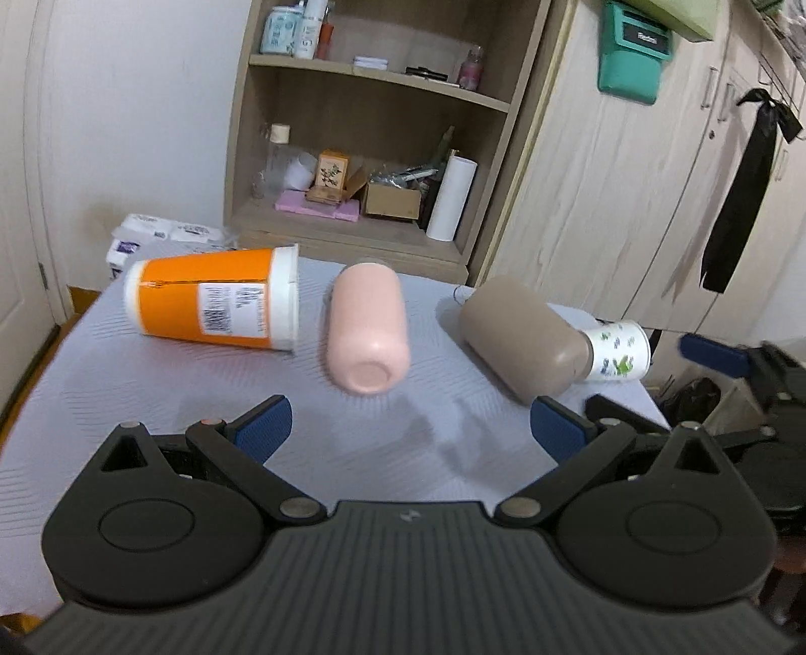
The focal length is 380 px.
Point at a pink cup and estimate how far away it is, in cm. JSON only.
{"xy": [368, 328], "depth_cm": 25.5}
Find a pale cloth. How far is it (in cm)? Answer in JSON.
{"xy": [151, 403], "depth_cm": 21.0}
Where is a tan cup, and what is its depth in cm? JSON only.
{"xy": [524, 335], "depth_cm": 29.5}
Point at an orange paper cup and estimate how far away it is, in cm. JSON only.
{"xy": [212, 303], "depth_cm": 23.5}
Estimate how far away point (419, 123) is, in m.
0.832
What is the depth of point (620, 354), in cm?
33.5
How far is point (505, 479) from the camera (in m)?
0.242
